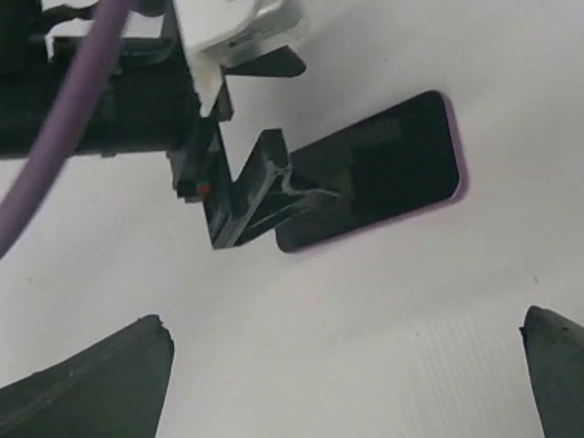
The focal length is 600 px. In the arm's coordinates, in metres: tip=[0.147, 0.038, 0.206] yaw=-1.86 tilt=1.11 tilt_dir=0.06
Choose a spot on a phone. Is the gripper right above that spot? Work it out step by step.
Phone: pixel (392, 164)
Where the gripper would land: (567, 318)
Gap right in the picture ≈ -0.103 m
Gap up in the picture ≈ 0.097 m
Picture right, in the arm's axes = (cos(yaw), sin(yaw)) = (cos(-1.86), sin(-1.86)) = (-0.285, -0.958)
Picture up, in the arm's axes = (-sin(yaw), cos(yaw)) = (0.958, -0.285)
Move = gap right × picture right + gap up × picture up = -0.103 × (-0.285, -0.958) + 0.097 × (0.958, -0.285) = (0.122, 0.071) m
Target = tip + move = (0.147, 0.038) + (0.122, 0.071) = (0.269, 0.109) m
Length of the move = √(0.122² + 0.071²) = 0.141 m
Lined up (within 0.02 m)? 0.141 ≥ 0.02, so no
